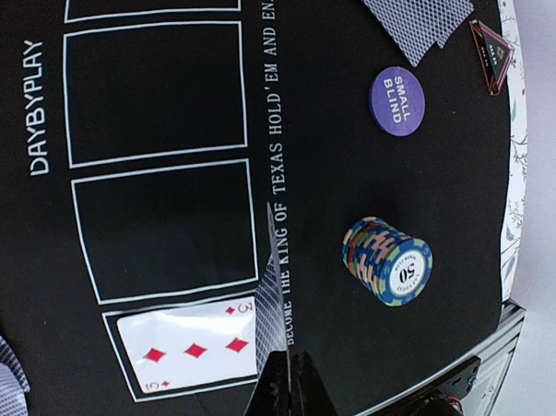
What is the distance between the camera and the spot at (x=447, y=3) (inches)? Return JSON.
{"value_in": 7.1}
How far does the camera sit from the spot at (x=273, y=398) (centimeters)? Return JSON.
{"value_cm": 6.6}
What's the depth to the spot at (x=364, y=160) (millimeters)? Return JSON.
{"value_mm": 191}
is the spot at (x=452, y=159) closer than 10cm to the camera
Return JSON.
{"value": false}
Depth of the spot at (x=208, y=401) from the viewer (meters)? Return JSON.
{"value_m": 0.186}
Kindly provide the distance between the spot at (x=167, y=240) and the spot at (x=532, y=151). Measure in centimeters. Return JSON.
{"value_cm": 37.0}
